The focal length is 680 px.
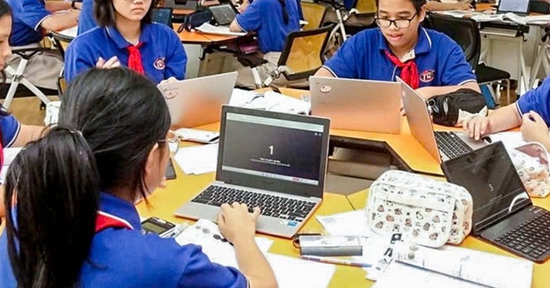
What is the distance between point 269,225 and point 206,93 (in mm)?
963

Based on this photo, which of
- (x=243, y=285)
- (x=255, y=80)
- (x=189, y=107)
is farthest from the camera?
(x=255, y=80)

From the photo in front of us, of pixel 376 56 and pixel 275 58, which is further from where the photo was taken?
pixel 275 58

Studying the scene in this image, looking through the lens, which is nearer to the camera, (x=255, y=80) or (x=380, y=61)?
(x=380, y=61)

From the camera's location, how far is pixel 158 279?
1.18m

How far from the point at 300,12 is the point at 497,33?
1.69 meters

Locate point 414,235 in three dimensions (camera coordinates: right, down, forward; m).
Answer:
(0.34, 0.23, 1.67)

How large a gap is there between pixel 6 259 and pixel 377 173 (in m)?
1.63

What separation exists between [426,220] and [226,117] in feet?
2.20

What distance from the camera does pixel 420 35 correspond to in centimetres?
308

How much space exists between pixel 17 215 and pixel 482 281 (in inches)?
37.1

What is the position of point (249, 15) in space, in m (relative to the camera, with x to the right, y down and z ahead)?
(-0.18, -0.90, 4.80)

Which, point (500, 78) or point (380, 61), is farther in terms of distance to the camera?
point (500, 78)

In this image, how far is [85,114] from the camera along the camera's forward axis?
4.21ft

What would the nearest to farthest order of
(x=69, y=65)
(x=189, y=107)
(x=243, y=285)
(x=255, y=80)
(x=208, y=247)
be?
1. (x=243, y=285)
2. (x=208, y=247)
3. (x=189, y=107)
4. (x=69, y=65)
5. (x=255, y=80)

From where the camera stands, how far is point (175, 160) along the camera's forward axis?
2300mm

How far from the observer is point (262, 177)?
6.51 ft

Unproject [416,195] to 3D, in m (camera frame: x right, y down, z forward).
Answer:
(0.35, 0.13, 1.65)

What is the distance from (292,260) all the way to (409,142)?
0.99 meters

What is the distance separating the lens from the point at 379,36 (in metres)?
3.11

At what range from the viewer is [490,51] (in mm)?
6316

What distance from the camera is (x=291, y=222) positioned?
1.80 meters

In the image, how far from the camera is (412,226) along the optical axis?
1672mm
